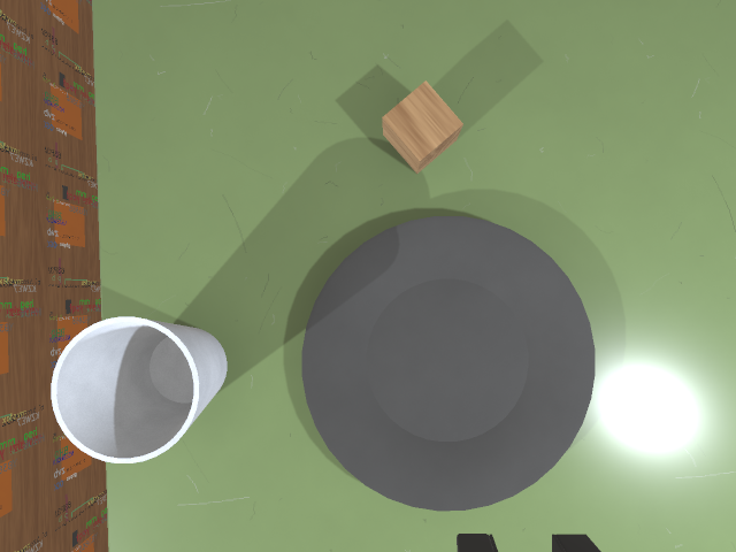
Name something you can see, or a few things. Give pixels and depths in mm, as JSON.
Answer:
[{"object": "cube", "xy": [421, 127], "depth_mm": 340}, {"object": "cup", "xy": [135, 386], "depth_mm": 360}, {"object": "plate", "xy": [449, 363], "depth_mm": 368}]

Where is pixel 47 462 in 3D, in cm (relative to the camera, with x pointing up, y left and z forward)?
(-25.1, 42.8, 73.4)

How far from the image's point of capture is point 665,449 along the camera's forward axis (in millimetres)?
363

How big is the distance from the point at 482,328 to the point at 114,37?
33.8 cm

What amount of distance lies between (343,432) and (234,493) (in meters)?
0.092

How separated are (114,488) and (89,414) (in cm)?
9.9

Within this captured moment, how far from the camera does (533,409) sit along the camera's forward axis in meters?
0.360

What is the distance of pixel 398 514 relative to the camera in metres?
0.371

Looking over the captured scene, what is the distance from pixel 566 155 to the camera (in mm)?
372

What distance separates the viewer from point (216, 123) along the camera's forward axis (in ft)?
1.263

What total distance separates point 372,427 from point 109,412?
16.5 cm

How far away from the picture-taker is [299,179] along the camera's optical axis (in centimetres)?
38.1

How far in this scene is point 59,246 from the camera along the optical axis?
2.556ft

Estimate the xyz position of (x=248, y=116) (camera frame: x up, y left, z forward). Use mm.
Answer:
(115, 85, 384)

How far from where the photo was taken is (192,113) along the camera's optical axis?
1.266 feet
